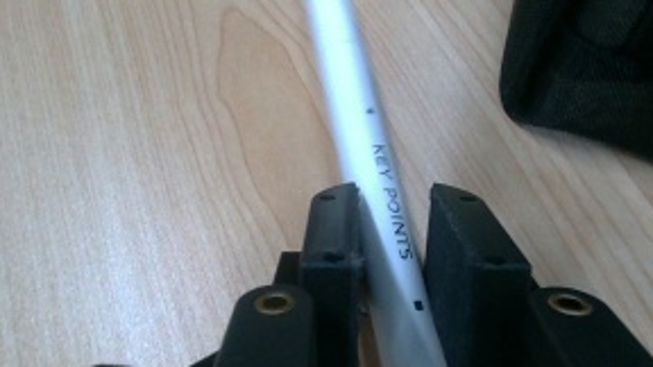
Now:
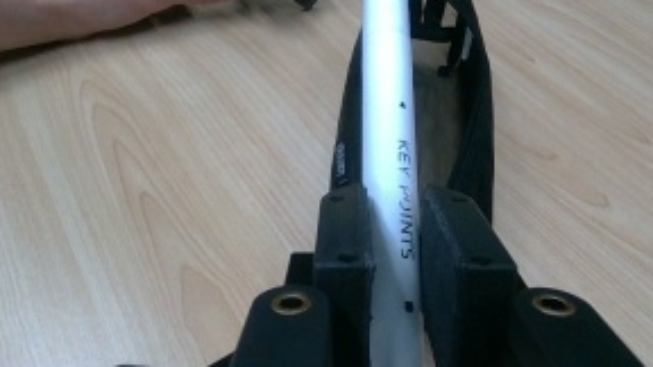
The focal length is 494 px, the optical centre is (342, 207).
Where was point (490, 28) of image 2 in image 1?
out of view
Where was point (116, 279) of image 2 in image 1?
[113, 11]
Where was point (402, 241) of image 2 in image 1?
moved
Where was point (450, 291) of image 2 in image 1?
on the gripper
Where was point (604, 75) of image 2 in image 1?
out of view
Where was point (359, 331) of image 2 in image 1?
on the gripper
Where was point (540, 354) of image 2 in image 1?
on the gripper
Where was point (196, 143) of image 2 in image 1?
out of view
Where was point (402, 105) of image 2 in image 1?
moved
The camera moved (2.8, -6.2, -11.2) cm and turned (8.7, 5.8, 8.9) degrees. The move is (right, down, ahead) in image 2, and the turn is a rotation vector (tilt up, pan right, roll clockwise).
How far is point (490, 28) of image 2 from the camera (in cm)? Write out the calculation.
In image 1: out of view, so can't triangulate
Estimated depth ≈ 38.4 cm
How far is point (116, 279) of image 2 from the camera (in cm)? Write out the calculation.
In image 1: (113, 11)
Lens distortion: small
With the camera's turn undone = (113, 11) rotated by (-8.7, -5.8, -8.9) degrees = (38, 126)
Disparity in y = 126 − 279 = -153 px
Pixels from centre = 126 − 207 = -81 px
Depth = (focal length × move down − pixels from centre × move ahead) ÷ disparity = (494 × (-6.2) − (-81) × (-11.2)) ÷ (-153) = (-3062.8 − 907.2) ÷ (-153) = -3970 ÷ (-153) = 25.9 cm
